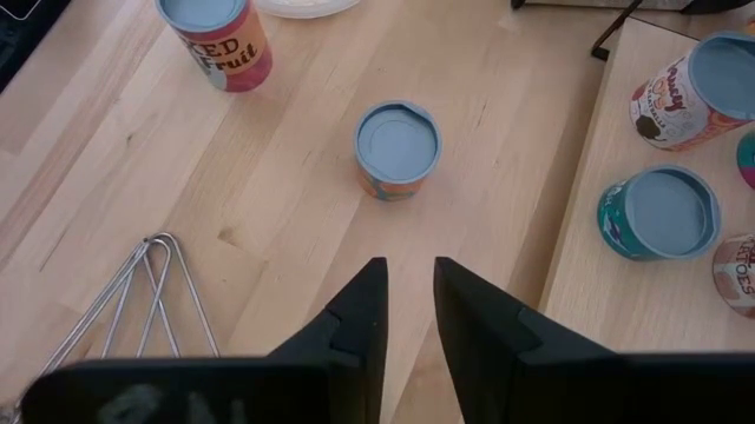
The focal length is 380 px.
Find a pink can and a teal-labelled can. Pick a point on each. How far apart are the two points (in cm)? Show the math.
Pink can: pixel (693, 104), depth ≈ 25.1 cm
Teal-labelled can: pixel (658, 216), depth ≈ 25.6 cm
Offset across the image ≈ 7.7 cm
Depth offset = 25.6 - 25.1 = 0.5 cm
Distance = √(offset across the image² + depth offset²) = √(7.7² + 0.5²) = 7.7 cm
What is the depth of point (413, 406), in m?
0.289
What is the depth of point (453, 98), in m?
0.349
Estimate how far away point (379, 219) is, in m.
0.321
